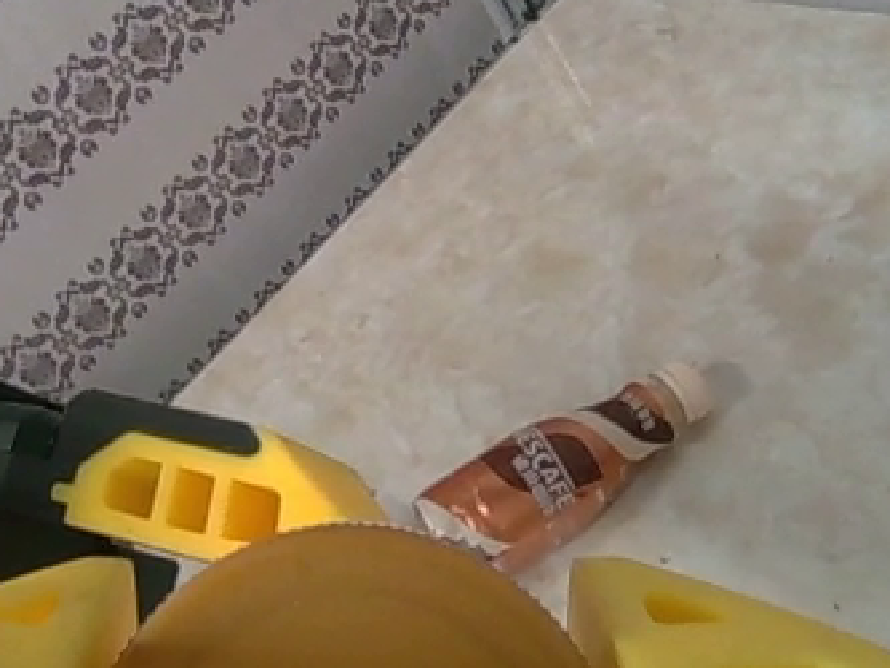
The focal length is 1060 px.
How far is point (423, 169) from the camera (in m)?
0.87
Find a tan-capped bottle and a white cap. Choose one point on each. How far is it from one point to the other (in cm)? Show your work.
Tan-capped bottle: pixel (517, 501), depth ≈ 52.4 cm
White cap: pixel (677, 378), depth ≈ 55.3 cm
Offset across the image ≈ 10.6 cm
Depth offset = 55.3 - 52.4 = 2.9 cm
Straight-line distance = √(offset across the image² + depth offset²) = √(10.6² + 2.9²) = 11.0 cm
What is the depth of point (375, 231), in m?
0.85
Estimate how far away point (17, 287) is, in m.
0.81
